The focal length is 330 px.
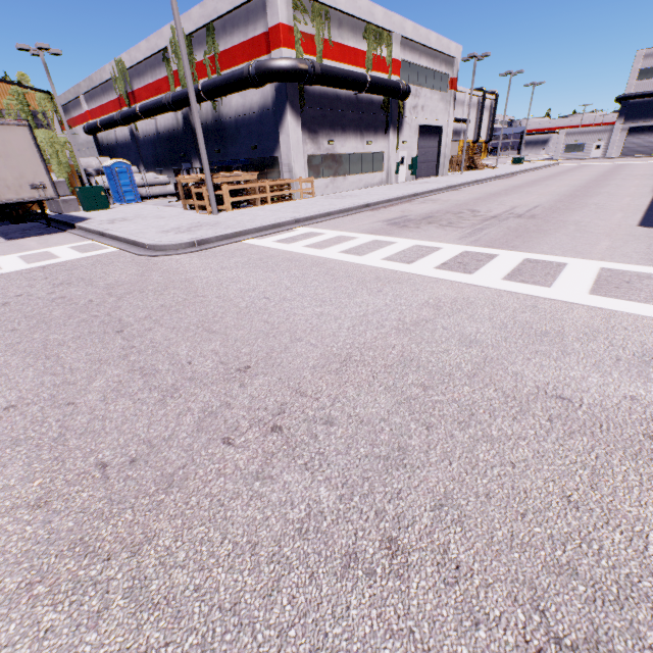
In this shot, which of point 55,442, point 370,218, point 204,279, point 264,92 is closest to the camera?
point 55,442

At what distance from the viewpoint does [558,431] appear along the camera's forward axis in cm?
294

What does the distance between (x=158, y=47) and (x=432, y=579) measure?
33929 mm

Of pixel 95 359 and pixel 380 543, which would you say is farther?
pixel 95 359

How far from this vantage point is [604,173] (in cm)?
2809

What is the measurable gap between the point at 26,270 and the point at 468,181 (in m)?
26.9

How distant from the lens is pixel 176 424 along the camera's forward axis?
3.26 metres

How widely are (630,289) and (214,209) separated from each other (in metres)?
14.9

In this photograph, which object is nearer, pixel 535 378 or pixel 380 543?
pixel 380 543

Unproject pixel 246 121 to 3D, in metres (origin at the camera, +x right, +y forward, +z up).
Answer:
(-5.24, 21.38, 13.39)

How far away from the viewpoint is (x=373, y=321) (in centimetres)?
508

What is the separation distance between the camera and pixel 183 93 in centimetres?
2231

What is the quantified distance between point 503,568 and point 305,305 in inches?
176

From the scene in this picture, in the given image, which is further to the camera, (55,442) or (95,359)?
(95,359)

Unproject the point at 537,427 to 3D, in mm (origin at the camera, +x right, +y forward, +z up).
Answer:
(1931, 2992, -921)

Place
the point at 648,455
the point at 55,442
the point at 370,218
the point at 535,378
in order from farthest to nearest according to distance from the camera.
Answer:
the point at 370,218, the point at 535,378, the point at 55,442, the point at 648,455

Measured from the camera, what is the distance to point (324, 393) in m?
3.58

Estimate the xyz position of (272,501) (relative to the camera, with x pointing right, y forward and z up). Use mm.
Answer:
(-405, 2469, -1323)

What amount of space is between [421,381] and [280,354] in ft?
6.04

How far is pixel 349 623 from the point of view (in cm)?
180

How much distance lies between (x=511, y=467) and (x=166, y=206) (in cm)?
2405

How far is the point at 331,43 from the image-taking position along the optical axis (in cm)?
1975

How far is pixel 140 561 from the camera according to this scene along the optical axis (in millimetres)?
2137
